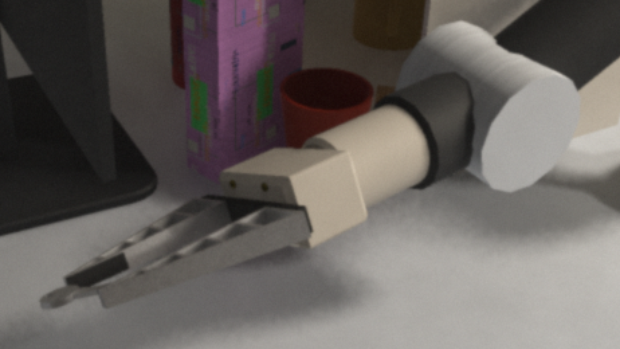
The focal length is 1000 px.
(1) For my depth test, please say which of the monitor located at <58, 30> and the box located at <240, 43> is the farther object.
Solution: the box
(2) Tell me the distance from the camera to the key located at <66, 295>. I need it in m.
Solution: roughly 0.485m
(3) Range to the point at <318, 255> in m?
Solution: roughly 0.701m
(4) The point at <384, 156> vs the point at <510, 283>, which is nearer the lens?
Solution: the point at <384, 156>
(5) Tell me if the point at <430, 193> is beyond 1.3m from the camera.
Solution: no
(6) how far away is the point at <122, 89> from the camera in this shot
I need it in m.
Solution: roughly 0.894m
